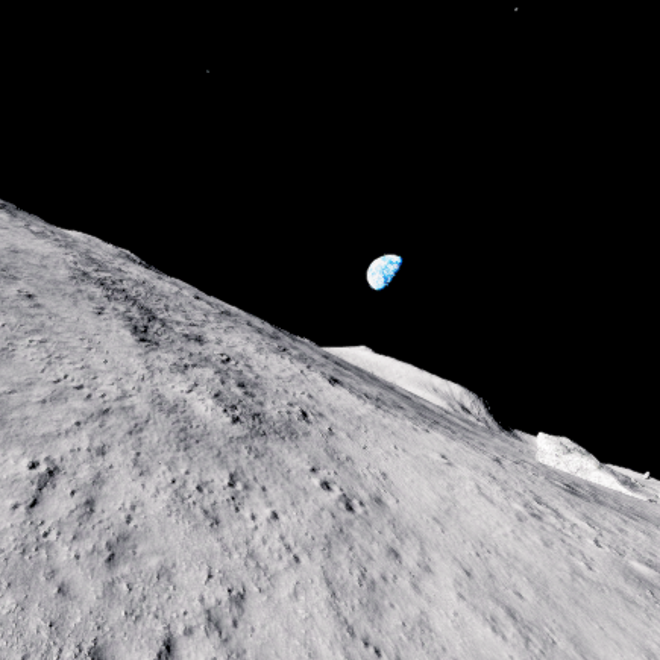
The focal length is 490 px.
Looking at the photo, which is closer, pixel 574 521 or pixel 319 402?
pixel 574 521

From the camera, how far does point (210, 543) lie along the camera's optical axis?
11.2 m

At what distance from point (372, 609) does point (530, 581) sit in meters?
6.75

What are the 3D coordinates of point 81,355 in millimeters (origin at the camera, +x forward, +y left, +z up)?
(18605, 9909, -1000)

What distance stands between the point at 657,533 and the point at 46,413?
96.0ft

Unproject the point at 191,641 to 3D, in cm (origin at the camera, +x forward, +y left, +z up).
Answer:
(857, 236, -513)

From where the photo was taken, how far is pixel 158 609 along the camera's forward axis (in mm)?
8856

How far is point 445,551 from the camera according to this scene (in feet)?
51.8

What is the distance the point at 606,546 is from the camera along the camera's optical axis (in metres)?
22.1

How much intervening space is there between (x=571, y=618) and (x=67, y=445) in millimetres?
14160

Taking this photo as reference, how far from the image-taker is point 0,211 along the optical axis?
64.8m

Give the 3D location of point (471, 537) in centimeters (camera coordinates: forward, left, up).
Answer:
(1760, -455, -677)

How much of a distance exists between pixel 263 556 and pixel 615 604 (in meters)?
11.7

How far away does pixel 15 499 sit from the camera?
9643 millimetres

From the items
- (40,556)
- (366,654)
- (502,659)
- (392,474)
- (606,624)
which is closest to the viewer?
(40,556)

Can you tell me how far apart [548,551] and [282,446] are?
10.1 meters

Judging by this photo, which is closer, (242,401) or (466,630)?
(466,630)

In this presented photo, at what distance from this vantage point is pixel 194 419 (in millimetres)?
17642

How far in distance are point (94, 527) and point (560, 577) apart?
14486 millimetres

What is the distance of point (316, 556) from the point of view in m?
12.6

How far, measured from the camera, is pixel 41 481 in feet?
34.4

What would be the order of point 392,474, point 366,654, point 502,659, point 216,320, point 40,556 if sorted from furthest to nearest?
point 216,320 → point 392,474 → point 502,659 → point 366,654 → point 40,556

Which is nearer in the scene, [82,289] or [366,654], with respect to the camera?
[366,654]
